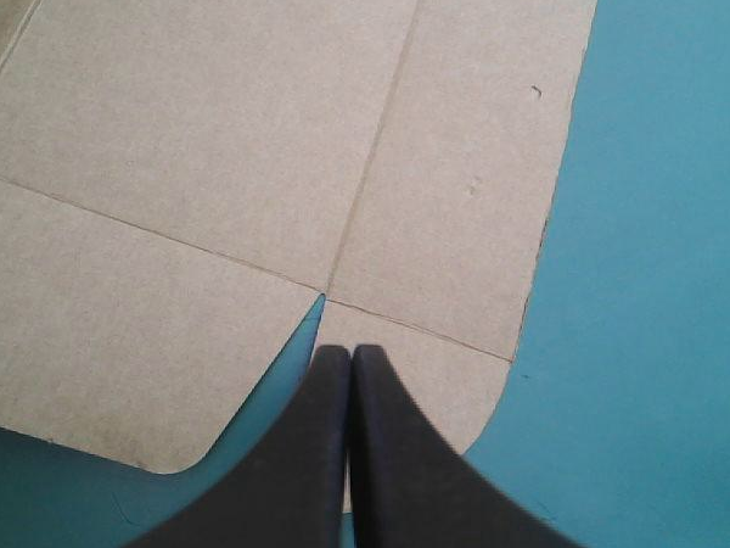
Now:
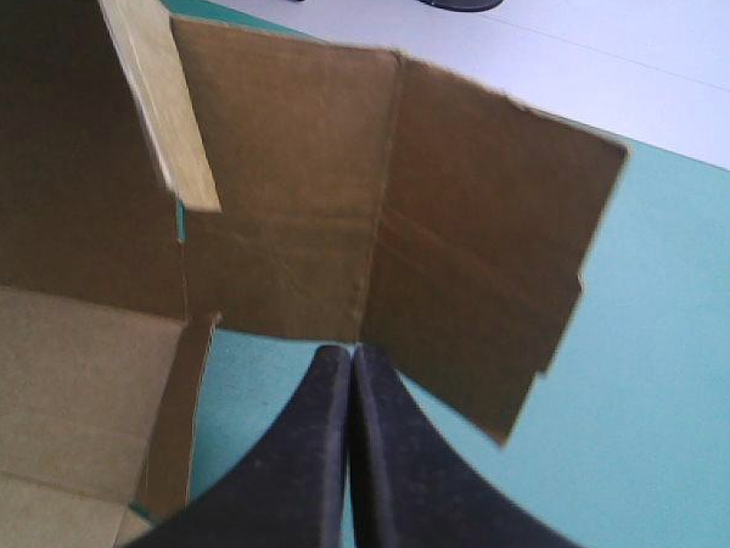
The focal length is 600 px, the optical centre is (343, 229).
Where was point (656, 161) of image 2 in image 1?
out of view
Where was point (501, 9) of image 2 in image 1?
out of view
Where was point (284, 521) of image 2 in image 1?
on the gripper
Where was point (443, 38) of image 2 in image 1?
out of view
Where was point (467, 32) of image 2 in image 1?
out of view
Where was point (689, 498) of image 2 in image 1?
out of view
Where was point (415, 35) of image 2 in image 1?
out of view
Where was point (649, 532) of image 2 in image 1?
out of view
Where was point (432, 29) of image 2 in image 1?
out of view
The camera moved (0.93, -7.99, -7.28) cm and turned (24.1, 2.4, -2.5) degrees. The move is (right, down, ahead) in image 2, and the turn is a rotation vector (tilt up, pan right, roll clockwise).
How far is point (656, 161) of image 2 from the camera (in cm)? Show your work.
Same point in image 1: out of view, so can't triangulate
Depth by eye ≈ 65.6 cm
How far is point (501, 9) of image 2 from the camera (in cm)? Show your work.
Same point in image 1: out of view, so can't triangulate
Depth by eye ≈ 238.1 cm
